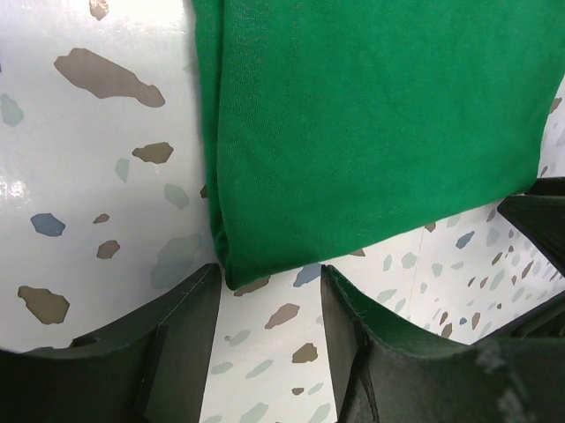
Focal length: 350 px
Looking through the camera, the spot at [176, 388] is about 0.09 m away.
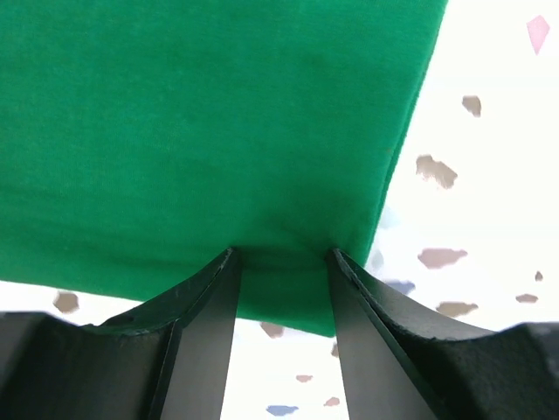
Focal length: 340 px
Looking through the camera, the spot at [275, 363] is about 0.18 m away.
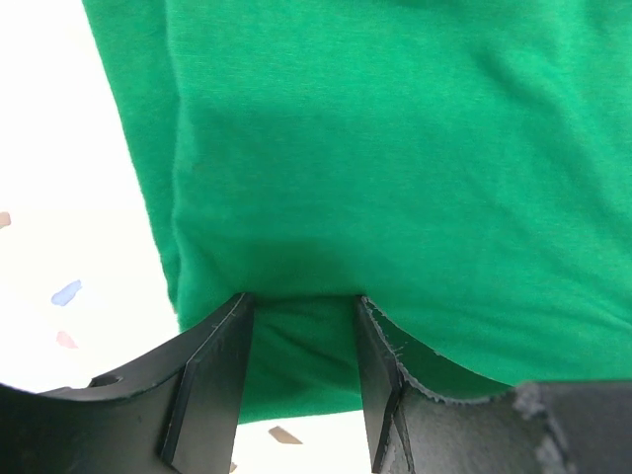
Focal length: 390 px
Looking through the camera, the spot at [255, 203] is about 0.13 m away.
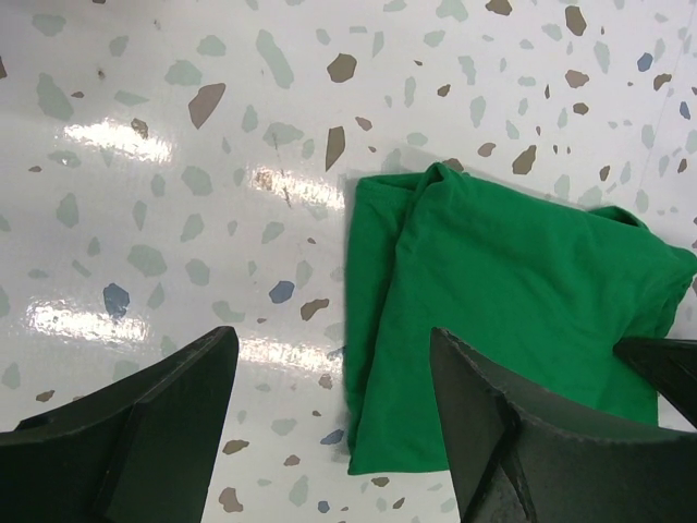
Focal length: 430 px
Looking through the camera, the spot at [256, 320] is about 0.25 m away.
